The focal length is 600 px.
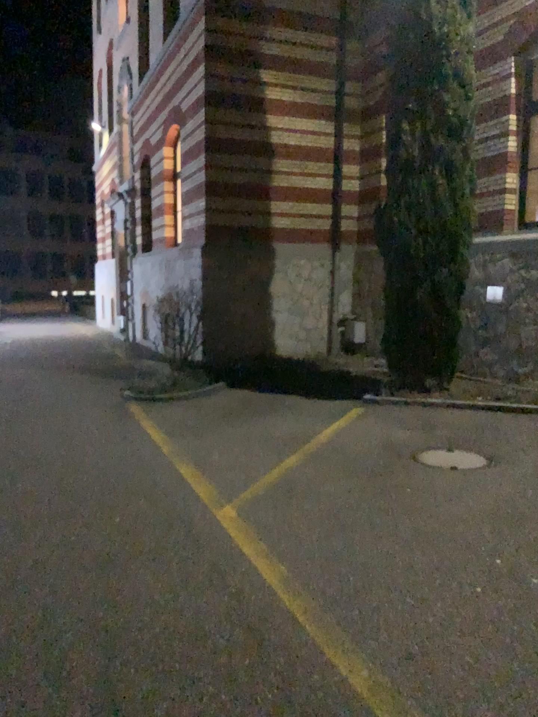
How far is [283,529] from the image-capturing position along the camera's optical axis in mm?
3824

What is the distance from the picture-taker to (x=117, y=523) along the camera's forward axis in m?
4.01

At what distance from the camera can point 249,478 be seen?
4797mm

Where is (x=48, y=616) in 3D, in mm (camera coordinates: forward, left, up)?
(2904, 1063, -1282)

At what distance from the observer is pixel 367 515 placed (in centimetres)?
404

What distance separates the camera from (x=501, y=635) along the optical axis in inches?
104

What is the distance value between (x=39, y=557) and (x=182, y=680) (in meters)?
1.52

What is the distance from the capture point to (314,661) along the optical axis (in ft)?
8.16

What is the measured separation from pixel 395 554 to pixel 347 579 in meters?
0.42

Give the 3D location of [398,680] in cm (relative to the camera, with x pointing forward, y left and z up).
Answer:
(235, -51, -129)

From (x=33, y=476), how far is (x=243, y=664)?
3.04 m

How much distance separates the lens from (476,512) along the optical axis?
13.2 ft

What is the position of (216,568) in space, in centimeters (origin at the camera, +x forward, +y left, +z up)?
(332, 29, -120)

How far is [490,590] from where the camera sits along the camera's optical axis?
118 inches

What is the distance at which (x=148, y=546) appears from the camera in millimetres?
3658
